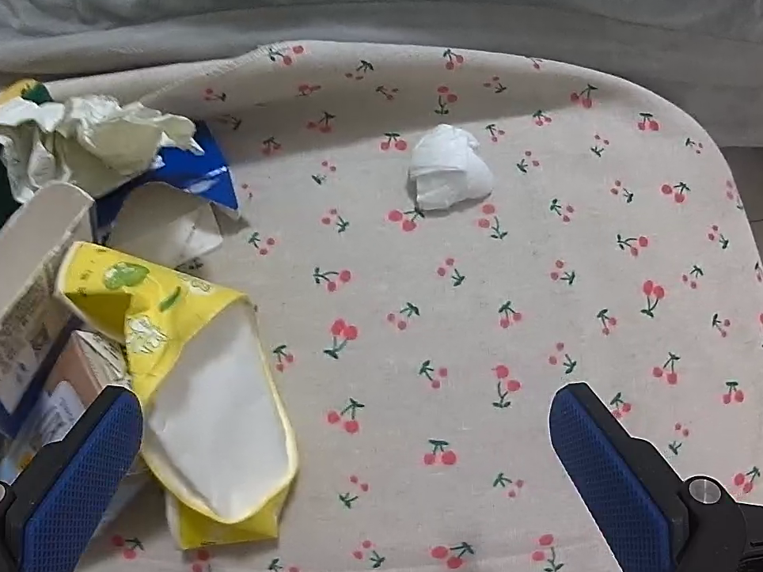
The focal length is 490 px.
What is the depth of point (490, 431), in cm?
19.3
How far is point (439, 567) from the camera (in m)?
0.17
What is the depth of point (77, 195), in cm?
18.0
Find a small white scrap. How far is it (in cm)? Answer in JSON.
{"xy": [449, 174], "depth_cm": 22.4}
